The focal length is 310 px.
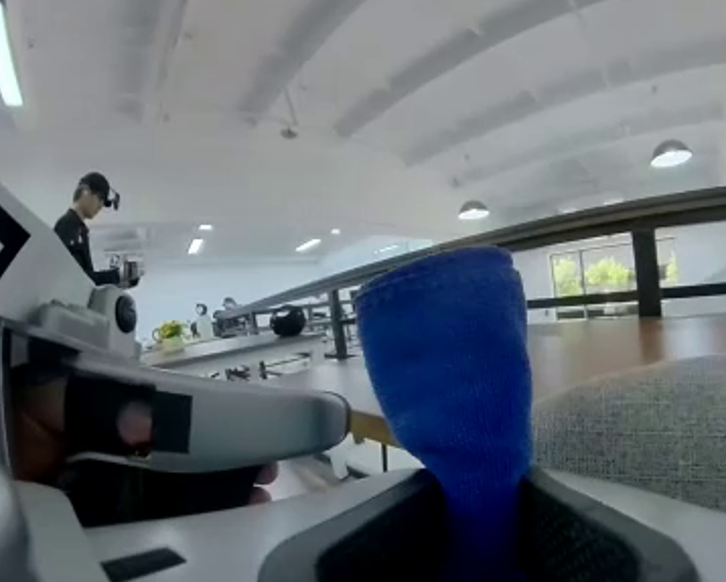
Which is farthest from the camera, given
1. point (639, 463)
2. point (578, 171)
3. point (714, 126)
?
point (578, 171)

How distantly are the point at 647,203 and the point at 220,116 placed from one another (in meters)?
4.75

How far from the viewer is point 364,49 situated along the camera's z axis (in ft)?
10.64

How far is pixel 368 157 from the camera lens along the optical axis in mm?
5182

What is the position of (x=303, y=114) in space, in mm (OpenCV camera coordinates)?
(-935, -2400, 4211)

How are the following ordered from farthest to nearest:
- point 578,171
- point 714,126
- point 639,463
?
point 578,171 > point 714,126 > point 639,463

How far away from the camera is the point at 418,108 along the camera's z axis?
4193mm

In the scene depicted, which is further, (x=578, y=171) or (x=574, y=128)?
(x=578, y=171)

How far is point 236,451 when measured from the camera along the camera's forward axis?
4.02 inches

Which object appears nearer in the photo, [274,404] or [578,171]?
[274,404]

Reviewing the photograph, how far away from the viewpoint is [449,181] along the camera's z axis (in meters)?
6.03

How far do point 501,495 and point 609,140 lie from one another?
19.768 feet

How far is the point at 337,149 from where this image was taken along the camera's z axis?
4.91 meters

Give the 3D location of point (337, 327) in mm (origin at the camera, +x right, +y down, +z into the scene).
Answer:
(-136, 189, 1669)

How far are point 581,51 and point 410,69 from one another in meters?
2.09

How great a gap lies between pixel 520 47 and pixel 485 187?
344.2 cm

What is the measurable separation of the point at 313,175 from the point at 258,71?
2.20m

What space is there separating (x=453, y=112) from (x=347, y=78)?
62.80 inches

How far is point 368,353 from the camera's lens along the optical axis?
105mm

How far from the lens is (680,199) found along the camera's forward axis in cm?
43.2

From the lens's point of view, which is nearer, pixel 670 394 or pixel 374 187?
pixel 670 394

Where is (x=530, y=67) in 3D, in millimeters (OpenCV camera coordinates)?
(1831, -2908, 3070)

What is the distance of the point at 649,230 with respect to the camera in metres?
0.50
